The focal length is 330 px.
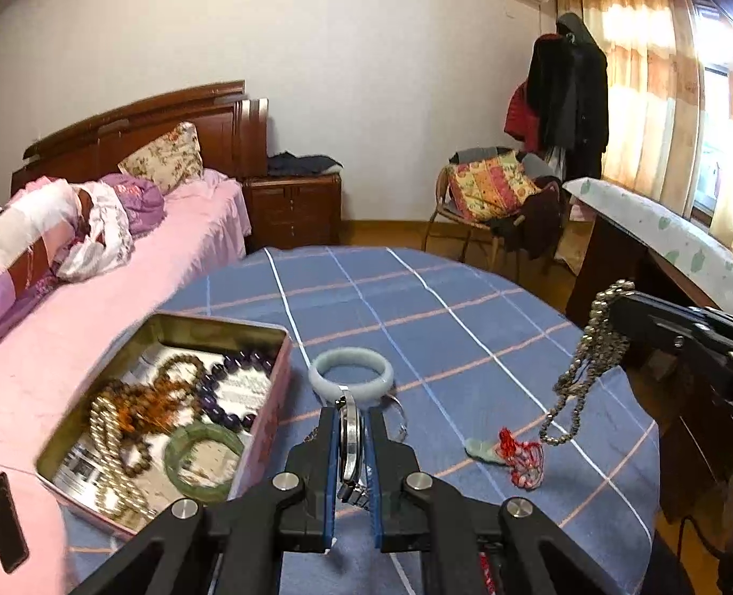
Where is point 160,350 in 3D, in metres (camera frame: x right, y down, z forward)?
(-0.205, 0.048, 0.279)

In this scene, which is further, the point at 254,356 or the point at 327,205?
the point at 327,205

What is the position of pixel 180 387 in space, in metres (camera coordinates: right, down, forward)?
(-0.160, 0.075, 0.244)

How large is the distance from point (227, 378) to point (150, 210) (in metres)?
1.10

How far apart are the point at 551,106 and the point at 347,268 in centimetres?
179.9

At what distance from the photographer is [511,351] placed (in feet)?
1.09

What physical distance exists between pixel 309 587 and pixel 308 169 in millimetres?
1860

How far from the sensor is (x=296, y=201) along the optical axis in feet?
5.59

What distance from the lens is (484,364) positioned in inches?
12.34

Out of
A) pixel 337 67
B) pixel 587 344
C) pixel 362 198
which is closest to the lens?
pixel 587 344

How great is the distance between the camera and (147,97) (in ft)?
4.67

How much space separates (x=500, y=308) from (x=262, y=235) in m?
1.58

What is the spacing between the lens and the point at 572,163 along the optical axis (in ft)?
5.09

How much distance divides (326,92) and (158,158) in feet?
3.47

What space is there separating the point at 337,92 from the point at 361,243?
3.291 ft

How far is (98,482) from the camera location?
14.7 cm

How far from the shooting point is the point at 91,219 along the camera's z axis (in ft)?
2.55

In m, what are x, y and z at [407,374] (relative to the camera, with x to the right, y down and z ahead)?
(0.038, 0.071, 0.297)

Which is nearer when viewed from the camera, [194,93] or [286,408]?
[286,408]

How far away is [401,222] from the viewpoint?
2.31 meters

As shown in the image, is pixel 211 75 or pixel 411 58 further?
pixel 411 58

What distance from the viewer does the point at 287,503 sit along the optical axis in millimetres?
66

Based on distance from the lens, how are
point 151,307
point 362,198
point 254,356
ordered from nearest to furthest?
point 254,356, point 151,307, point 362,198
